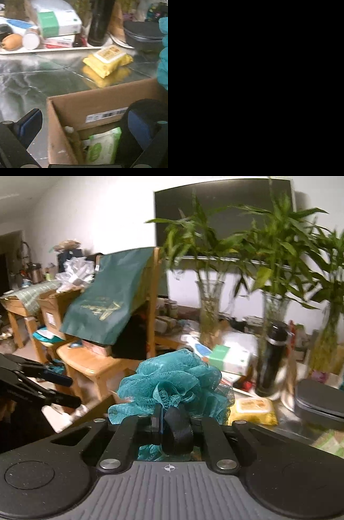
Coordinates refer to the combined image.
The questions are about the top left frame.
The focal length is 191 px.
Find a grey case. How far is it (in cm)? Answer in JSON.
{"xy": [144, 32], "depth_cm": 65.3}
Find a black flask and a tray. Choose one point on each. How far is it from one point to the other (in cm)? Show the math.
Black flask: pixel (102, 13), depth ≈ 60.1 cm
Tray: pixel (46, 49), depth ≈ 58.3 cm
Difference in the image plane ≈ 21.4 cm
Depth difference = 60.1 - 58.3 = 1.8 cm
Total distance = √(difference in the image plane² + depth difference²) = √(21.4² + 1.8²) = 21.5 cm
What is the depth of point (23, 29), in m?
0.601
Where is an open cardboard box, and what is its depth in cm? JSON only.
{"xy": [102, 100], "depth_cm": 29.1}
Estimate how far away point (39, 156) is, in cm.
33.6
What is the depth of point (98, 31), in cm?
64.3
